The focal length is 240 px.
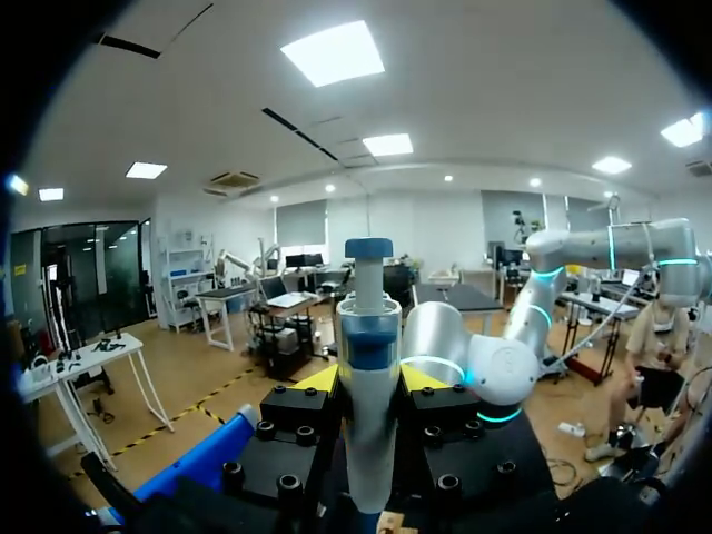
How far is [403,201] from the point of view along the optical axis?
5110 millimetres

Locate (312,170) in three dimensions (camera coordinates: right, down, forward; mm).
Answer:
(-963, -1868, 3721)

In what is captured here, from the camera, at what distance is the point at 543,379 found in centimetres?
163.2

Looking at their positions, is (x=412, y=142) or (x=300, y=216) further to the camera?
(x=300, y=216)

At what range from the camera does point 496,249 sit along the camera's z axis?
14.846ft

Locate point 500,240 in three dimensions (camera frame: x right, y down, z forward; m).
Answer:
(3.020, -0.856, 4.746)

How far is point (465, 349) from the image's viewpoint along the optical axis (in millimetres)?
295

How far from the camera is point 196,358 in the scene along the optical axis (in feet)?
7.613

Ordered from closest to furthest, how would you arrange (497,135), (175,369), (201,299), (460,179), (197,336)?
1. (175,369)
2. (497,135)
3. (201,299)
4. (197,336)
5. (460,179)

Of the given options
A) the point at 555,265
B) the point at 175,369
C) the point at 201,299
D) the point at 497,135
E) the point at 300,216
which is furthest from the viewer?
the point at 300,216

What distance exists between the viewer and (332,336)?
325.8 centimetres

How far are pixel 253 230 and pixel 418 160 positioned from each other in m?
4.367

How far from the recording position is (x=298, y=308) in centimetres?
208.7

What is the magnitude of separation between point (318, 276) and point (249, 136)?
12.213 feet

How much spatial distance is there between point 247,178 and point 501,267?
207.71 inches

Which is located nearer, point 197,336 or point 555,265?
point 555,265

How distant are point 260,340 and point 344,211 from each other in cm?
383.8

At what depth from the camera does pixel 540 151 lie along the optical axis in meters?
2.322

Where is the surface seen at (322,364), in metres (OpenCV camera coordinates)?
(-0.499, 0.944, 2.443)

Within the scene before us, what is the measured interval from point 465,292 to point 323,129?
2380mm

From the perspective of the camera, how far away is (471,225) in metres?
4.866

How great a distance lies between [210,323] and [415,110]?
456.8 centimetres

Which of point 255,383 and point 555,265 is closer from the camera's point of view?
point 555,265
